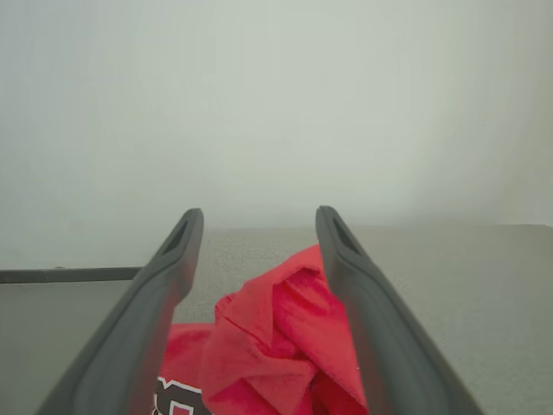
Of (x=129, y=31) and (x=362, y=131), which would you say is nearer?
(x=129, y=31)

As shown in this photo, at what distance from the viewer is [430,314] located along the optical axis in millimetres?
425

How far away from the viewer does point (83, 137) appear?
62.0 cm

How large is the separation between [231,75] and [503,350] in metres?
0.69

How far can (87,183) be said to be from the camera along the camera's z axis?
2.180ft

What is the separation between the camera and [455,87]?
30.56 inches

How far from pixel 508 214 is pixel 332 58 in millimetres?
874

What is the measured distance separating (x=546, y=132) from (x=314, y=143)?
2.410 feet

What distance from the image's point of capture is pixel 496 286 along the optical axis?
516mm

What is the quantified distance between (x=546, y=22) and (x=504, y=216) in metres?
0.60

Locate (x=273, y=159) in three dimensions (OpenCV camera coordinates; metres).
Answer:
(-0.009, -0.125, 0.762)

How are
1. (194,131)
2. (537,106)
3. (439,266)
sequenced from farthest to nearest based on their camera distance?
(537,106) → (194,131) → (439,266)

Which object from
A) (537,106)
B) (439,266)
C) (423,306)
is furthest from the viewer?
(537,106)

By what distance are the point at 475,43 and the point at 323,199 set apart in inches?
20.08

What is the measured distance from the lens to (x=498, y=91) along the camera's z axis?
812 millimetres

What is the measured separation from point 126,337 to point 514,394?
45.4cm

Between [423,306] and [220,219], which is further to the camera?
[220,219]

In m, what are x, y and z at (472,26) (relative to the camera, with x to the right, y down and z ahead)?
(0.450, -0.418, 0.712)

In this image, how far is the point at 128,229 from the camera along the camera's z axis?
0.75 m

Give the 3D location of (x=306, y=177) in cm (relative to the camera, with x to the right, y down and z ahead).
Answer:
(8.2, -8.2, 80.9)

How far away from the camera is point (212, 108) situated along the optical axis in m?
0.67

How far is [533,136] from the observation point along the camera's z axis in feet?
3.00

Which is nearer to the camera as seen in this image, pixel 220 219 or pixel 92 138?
pixel 92 138
